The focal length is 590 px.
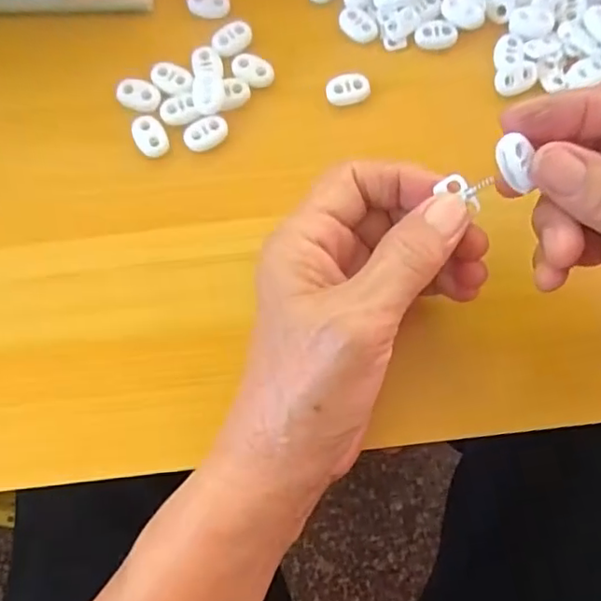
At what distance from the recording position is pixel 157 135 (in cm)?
29.3

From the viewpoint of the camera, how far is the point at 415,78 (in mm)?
308

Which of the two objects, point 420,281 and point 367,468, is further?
point 367,468

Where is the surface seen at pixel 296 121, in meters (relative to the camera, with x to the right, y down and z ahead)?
(-0.002, -0.092, 0.303)

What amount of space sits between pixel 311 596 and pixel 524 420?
55.9 cm

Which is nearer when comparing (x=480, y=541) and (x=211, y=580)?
(x=211, y=580)

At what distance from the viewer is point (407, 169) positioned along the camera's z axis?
0.228 meters

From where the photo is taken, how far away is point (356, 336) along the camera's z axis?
19.7 centimetres

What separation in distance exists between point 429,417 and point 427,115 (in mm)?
152

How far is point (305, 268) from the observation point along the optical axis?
0.704 ft

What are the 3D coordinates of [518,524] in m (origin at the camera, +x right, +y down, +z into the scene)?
(0.139, 0.142, 0.375)

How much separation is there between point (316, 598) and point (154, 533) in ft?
1.931

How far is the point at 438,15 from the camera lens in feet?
1.022

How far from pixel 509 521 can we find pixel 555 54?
27.8 cm

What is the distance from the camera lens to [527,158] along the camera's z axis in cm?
21.3

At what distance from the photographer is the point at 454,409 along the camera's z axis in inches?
10.87

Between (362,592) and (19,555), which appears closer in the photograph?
(19,555)

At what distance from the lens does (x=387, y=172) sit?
0.227 m

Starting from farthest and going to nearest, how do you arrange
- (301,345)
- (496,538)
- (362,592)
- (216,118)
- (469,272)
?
(362,592), (496,538), (216,118), (469,272), (301,345)

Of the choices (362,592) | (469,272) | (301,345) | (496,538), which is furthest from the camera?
(362,592)

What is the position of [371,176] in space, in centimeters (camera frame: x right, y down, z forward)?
(2.8, -4.8, 22.8)

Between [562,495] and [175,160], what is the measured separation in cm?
30.6

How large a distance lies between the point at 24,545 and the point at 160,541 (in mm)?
229
